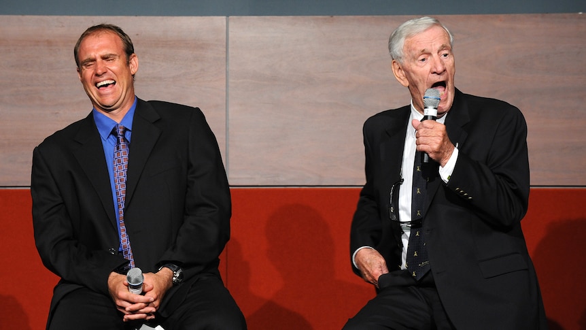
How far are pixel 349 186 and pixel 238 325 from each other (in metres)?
2.28

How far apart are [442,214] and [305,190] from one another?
1.99 metres

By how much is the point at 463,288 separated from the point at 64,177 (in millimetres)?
1327

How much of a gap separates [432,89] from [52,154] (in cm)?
133

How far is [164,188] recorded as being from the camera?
459 centimetres

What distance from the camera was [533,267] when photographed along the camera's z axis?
4195mm

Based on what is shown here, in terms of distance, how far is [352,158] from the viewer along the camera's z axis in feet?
20.7

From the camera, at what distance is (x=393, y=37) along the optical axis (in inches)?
187

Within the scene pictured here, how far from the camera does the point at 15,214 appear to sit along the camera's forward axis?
6.14 m

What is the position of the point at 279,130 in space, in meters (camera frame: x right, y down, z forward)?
(-0.06, -0.15, 6.34)

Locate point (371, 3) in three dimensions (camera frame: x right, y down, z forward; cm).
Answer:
(36, -75, 684)

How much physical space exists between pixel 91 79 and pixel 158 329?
1.01 metres

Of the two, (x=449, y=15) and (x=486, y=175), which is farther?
(x=449, y=15)

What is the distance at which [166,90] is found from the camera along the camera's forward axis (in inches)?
250

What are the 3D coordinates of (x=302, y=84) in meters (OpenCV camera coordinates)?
(0.04, -0.35, 6.37)

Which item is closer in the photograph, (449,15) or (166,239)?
(166,239)

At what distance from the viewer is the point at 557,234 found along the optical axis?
19.9ft

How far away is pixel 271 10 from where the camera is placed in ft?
22.6

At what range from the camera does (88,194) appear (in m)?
4.55

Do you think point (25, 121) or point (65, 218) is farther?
point (25, 121)

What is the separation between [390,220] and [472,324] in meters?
0.56
